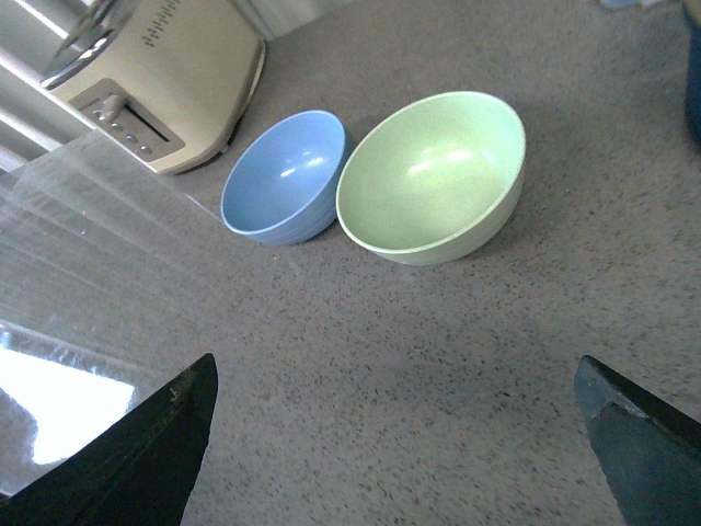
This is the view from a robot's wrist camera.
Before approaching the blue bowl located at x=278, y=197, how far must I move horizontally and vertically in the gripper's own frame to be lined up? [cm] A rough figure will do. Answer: Left 8cm, down 9cm
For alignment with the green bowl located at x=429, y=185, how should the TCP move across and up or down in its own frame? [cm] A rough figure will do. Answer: Right 5cm, down 5cm
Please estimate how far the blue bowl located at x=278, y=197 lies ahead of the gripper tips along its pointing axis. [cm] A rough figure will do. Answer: About 34cm
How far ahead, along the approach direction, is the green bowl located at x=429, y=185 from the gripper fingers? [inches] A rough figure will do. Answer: About 10in
